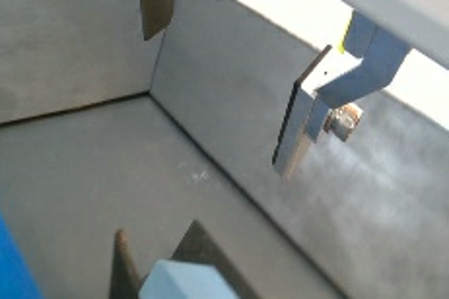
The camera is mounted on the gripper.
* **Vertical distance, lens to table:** 0.25 meters.
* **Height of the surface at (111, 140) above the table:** 0.00 meters.
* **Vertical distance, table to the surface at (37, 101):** 0.02 meters.
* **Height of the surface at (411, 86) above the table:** 0.15 meters.
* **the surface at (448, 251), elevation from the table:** 0.08 meters.
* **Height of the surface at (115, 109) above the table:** 0.00 meters.
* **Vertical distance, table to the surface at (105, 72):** 0.03 meters.
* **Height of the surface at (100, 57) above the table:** 0.05 meters.
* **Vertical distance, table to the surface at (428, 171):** 0.11 meters.
